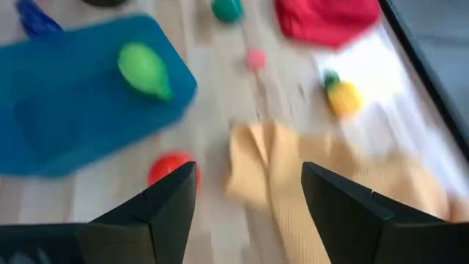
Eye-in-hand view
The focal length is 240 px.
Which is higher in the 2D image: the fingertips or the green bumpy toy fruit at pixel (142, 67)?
In the 2D image, the green bumpy toy fruit at pixel (142, 67) appears higher than the fingertips.

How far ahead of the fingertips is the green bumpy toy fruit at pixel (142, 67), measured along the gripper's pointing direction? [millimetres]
I'd say 184 mm.

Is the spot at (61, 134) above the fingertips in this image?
Yes.

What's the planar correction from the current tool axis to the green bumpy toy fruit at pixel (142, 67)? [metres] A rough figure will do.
Go 0.11 m left and 0.03 m up.

